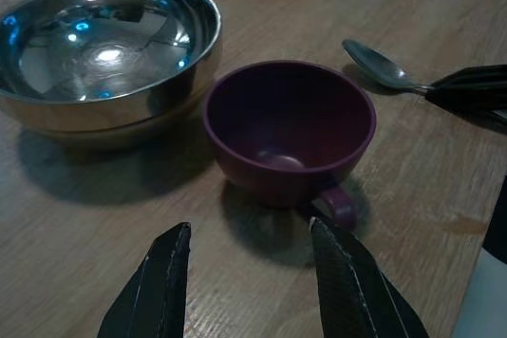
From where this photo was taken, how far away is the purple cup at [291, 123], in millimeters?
300 millimeters
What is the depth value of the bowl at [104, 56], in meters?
0.355 meters
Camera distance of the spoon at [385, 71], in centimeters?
36.7 centimeters
